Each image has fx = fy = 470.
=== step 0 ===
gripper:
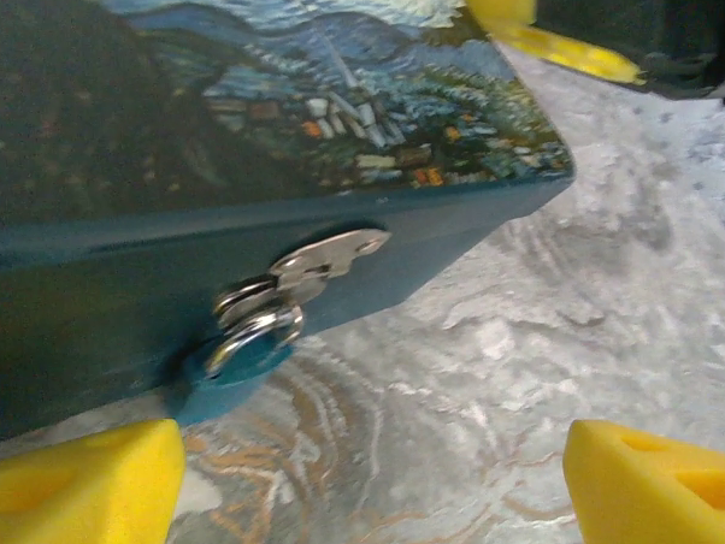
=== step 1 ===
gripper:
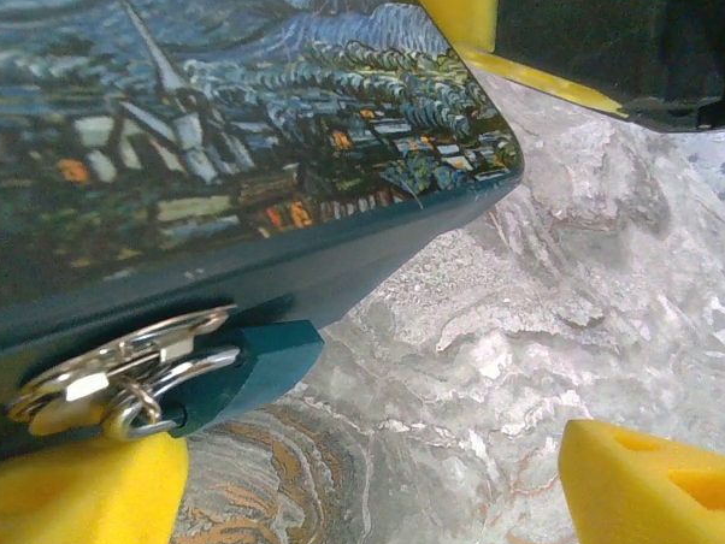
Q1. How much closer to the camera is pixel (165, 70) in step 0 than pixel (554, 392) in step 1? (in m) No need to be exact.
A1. 0.13 m.

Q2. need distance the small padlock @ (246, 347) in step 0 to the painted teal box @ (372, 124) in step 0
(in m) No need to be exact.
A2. 0.05 m.

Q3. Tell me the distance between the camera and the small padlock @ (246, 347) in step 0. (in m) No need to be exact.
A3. 0.09 m.

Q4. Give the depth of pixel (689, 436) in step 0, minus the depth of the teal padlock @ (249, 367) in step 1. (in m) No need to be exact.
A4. 0.16 m.

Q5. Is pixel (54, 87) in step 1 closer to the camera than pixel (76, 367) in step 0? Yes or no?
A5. Yes.

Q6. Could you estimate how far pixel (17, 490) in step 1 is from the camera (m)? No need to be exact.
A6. 0.07 m.

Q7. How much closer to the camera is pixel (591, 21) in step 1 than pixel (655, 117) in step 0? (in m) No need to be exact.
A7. 0.47 m.

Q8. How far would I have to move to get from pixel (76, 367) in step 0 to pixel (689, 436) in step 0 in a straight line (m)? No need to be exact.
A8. 0.27 m.

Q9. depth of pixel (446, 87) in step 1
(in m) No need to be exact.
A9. 0.09 m.

